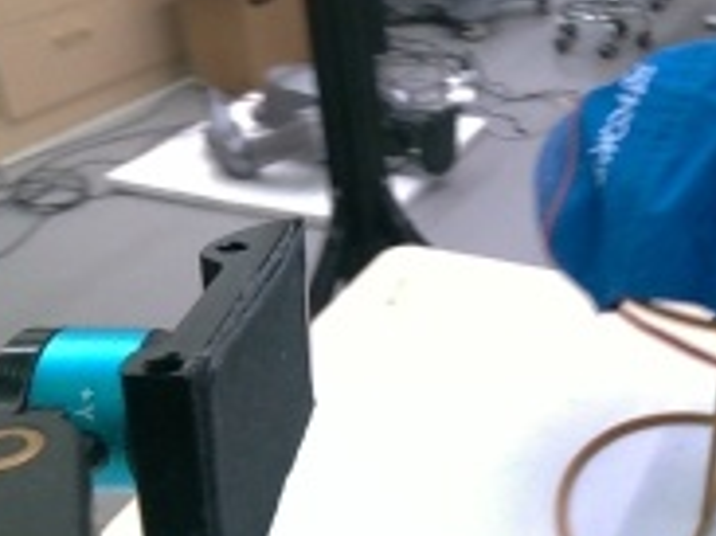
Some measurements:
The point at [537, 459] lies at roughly 0.5 m from the camera.
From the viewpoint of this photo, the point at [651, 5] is 3.4 m away.
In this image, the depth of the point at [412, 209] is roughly 2.1 m.
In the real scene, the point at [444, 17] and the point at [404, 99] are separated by 1.4 m, point to point.
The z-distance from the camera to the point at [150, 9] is 3.1 m.
